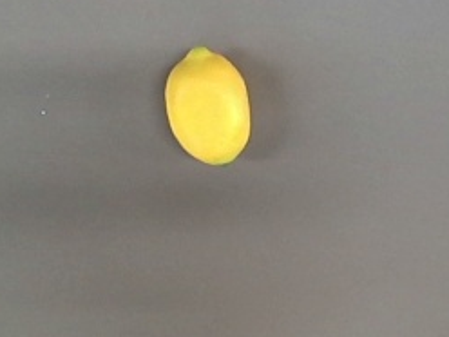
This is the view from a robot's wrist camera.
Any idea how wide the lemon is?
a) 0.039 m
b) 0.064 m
b
